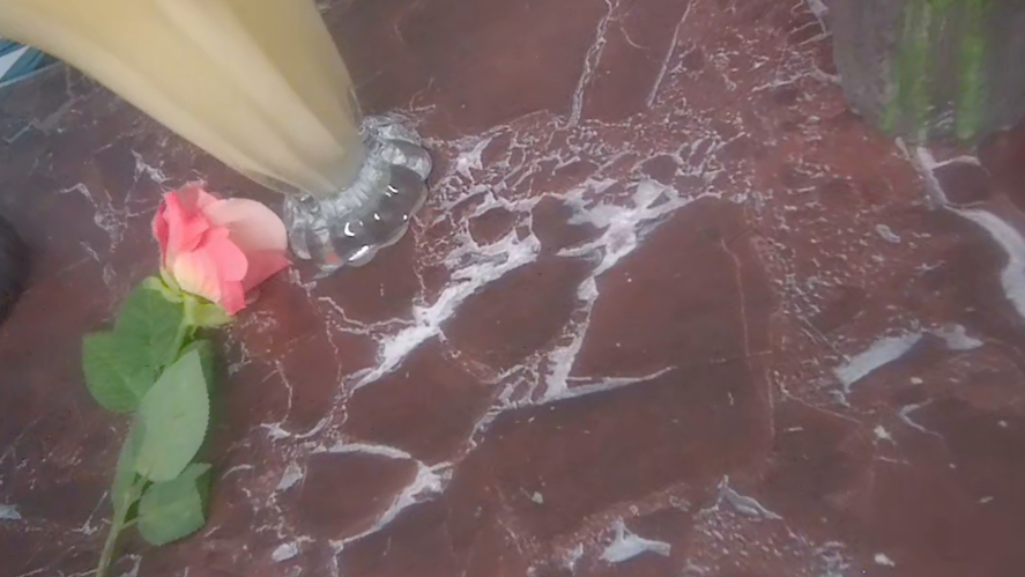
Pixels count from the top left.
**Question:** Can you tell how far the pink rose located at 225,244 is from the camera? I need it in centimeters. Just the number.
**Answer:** 40.9

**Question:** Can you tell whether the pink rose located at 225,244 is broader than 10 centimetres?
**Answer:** No.

